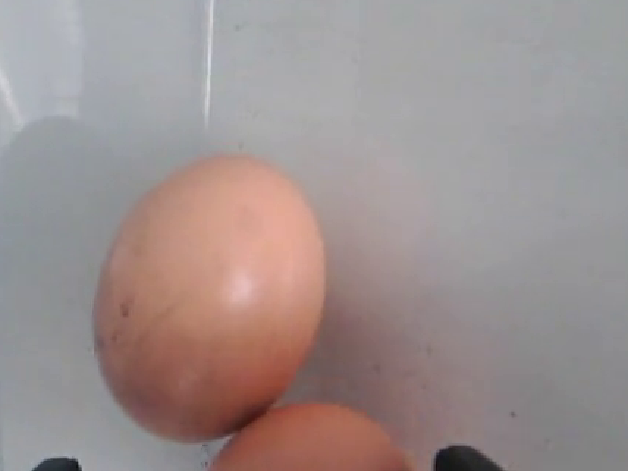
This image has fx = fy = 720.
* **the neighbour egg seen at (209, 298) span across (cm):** 4
